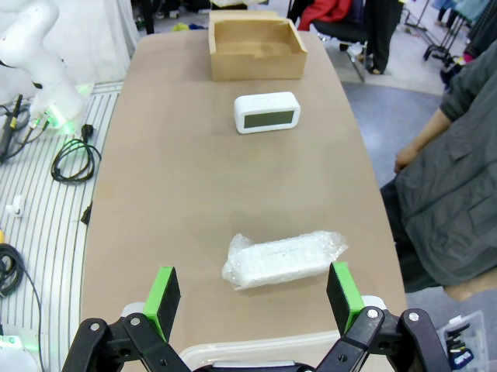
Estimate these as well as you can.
1. how long is the thing, the bare clock at <268, 114>
Answer in m.
roughly 0.140 meters
